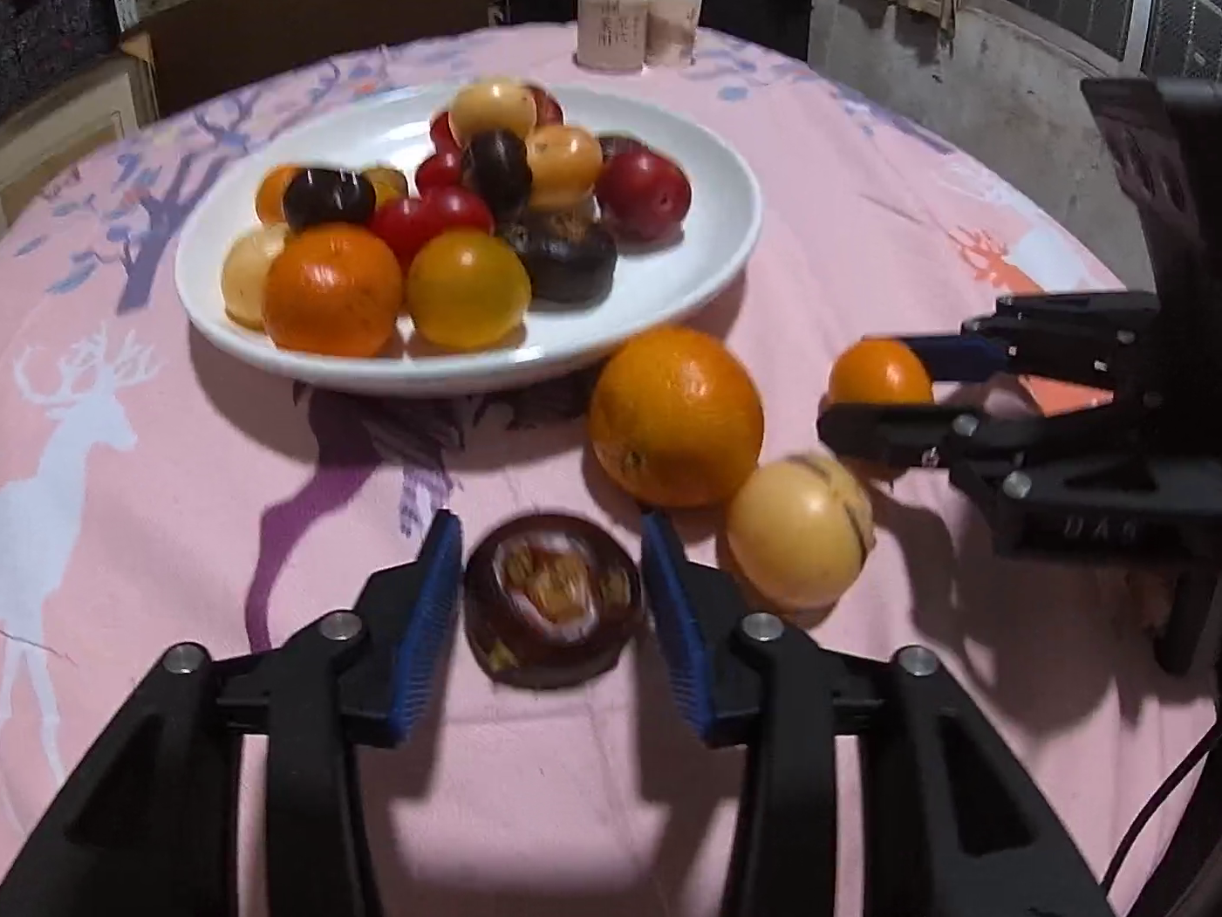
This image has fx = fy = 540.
To reach the small orange @ <676, 422>, the dark purple fruit @ <317, 195> would have to move horizontally in the image, toward the right.
In this shot, the vertical image direction of the small orange @ <676, 422> with respect to the white plate @ <666, 284> is down.
With the white plate @ <666, 284> as the reference, the dark purple fruit @ <317, 195> lies to the left in the picture.
